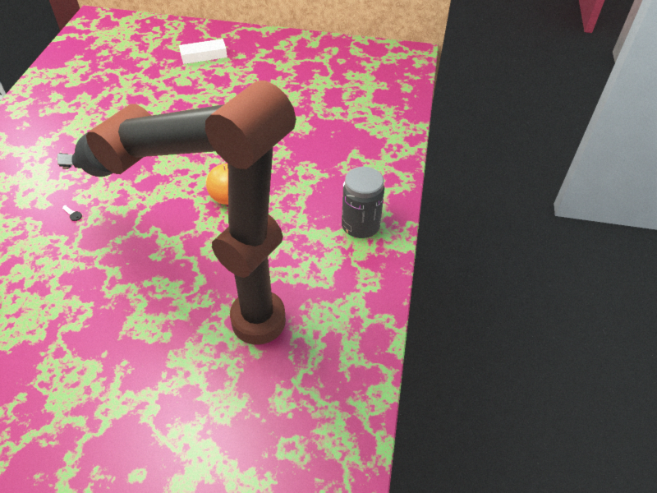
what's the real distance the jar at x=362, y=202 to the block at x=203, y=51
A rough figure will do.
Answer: 65 centimeters.
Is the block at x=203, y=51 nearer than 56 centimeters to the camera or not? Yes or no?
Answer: No.
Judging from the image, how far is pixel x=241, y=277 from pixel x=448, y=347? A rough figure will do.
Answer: 120 centimeters.
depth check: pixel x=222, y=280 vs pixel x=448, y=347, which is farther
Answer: Pixel x=448, y=347.
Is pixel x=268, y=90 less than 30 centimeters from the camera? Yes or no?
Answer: No.
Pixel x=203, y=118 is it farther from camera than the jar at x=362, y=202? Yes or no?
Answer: No.
